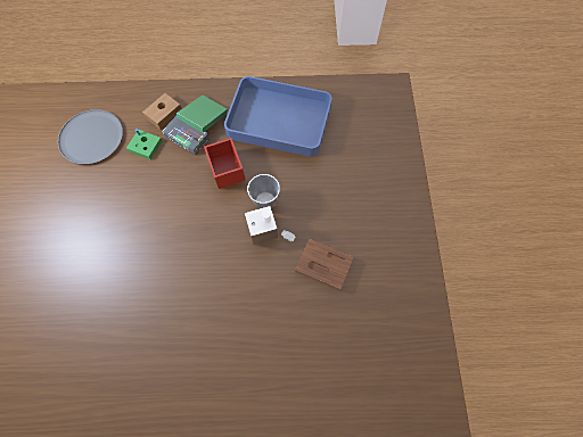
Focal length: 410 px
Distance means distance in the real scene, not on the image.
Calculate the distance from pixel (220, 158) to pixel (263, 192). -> 16 cm.
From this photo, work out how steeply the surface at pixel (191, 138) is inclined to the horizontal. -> 0 deg.
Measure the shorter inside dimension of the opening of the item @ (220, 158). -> 6 cm.
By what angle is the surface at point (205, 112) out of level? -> 17 deg.
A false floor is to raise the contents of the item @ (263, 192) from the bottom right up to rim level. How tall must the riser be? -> 7 cm.
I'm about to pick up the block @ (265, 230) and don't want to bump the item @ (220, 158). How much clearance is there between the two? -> 12 cm.
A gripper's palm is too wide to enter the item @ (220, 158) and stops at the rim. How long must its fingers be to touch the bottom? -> 6 cm.
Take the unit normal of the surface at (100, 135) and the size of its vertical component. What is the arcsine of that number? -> 90 deg.
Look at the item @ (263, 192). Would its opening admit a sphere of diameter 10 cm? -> Nope.
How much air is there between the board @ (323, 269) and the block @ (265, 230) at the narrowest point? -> 7 cm.
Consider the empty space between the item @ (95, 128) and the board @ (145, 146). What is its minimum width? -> 3 cm.
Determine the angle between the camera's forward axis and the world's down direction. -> 22 deg.
